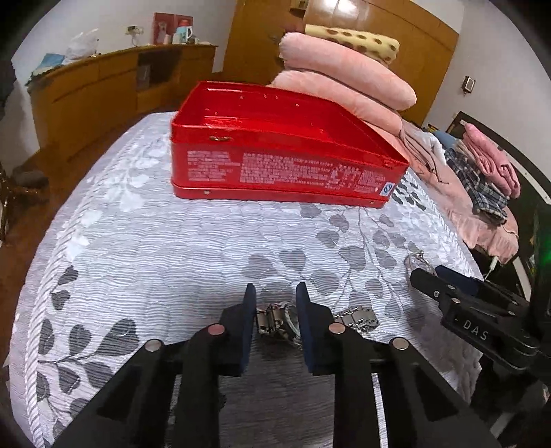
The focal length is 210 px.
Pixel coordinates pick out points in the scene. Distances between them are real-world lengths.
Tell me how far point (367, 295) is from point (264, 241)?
0.307 ft

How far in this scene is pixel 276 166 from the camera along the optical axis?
170 mm

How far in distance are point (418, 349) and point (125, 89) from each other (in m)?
1.894

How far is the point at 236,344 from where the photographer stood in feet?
0.235

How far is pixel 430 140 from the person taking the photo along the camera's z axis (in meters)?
0.826

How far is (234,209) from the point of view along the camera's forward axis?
18.2 centimetres

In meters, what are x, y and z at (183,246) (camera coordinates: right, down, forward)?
(-0.067, 0.009, 0.144)

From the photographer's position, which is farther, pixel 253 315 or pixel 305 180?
pixel 305 180

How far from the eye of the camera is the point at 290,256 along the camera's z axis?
0.162 m

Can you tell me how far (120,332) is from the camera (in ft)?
0.302

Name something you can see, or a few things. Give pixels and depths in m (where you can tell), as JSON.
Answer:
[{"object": "open red tin box", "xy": [276, 162], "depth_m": 0.166}, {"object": "wooden dresser", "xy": [103, 86]}, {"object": "silver metal watch", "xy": [279, 321], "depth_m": 0.115}, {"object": "grey leaf-patterned bedspread", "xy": [155, 241], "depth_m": 0.140}]

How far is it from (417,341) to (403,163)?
0.177 meters

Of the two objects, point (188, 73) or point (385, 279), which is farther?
point (188, 73)

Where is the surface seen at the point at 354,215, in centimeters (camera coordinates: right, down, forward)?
(8.4, -2.1, 21.6)

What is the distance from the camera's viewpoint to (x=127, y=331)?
9.4 centimetres

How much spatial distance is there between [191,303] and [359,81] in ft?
3.179

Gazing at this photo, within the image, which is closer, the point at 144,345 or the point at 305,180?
the point at 144,345

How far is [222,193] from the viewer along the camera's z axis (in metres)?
0.179
